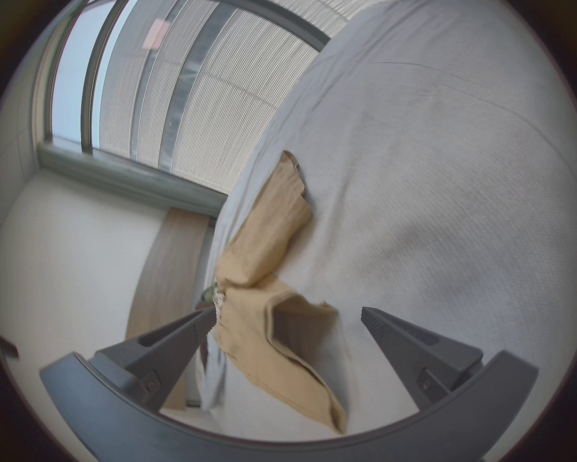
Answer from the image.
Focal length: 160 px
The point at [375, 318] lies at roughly 7.2 cm from the camera.
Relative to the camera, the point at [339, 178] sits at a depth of 17.9 cm.
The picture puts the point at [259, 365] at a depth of 21.1 cm.
